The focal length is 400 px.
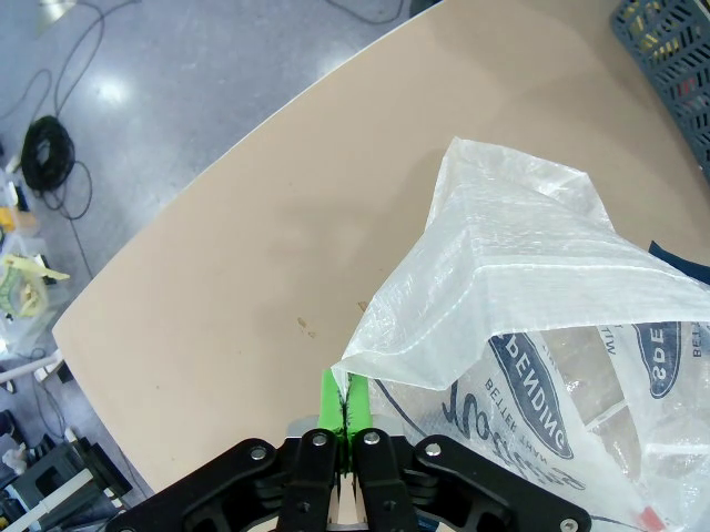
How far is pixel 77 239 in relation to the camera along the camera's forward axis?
56.38 inches

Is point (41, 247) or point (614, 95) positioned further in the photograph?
point (41, 247)

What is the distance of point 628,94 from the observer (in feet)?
0.922

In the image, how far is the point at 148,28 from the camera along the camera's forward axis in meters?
1.246

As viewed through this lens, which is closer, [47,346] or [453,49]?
[453,49]

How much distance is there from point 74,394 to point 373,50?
2.008m

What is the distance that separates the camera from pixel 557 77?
29.4 cm

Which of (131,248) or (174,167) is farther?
(174,167)

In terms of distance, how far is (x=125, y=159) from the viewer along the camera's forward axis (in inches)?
52.45

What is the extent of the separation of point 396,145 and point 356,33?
1030mm

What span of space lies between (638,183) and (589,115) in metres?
0.076

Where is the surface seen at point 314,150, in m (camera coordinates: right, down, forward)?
(-0.028, -0.108, 0.339)

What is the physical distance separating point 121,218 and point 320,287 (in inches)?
52.72

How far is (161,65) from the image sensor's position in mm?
1255

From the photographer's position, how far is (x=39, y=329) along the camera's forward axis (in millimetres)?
1509

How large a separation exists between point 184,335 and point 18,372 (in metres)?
1.701

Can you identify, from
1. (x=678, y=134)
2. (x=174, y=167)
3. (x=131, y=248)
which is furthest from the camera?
(x=174, y=167)

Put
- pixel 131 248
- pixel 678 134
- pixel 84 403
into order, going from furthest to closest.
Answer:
1. pixel 84 403
2. pixel 131 248
3. pixel 678 134

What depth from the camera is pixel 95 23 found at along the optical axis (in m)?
1.285

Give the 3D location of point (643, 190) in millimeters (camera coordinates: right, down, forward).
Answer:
(271, -77, 291)

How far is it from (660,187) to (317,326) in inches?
13.73

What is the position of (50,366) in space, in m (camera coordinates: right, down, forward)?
(-1.442, 0.450, 1.545)

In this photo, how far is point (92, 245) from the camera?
1417 mm
